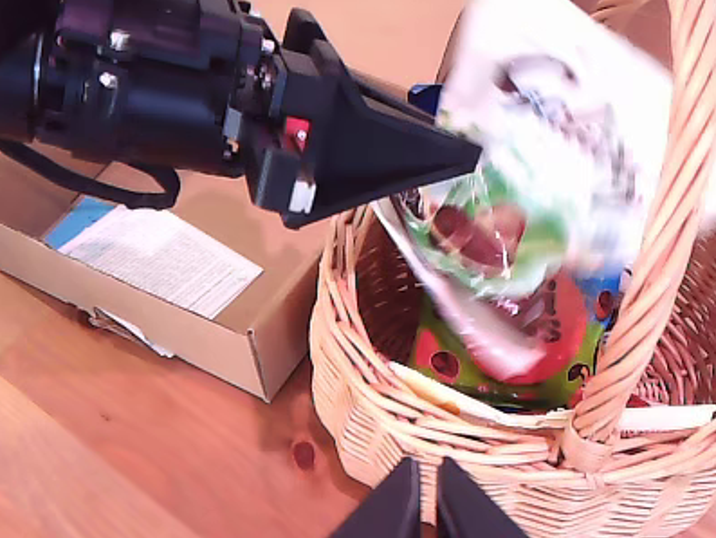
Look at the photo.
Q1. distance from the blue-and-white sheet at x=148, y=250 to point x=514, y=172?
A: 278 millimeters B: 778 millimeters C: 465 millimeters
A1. A

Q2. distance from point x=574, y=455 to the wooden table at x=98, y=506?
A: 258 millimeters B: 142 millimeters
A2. A

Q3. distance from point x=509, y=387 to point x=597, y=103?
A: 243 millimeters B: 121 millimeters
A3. B

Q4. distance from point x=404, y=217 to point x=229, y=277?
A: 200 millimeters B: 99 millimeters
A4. A

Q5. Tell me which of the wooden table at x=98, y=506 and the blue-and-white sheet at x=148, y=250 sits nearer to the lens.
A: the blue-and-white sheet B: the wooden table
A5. B

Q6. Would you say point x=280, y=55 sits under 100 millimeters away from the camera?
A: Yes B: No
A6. B

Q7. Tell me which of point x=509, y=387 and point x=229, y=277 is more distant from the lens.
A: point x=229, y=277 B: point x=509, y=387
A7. A

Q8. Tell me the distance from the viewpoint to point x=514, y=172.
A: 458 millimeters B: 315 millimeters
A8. B

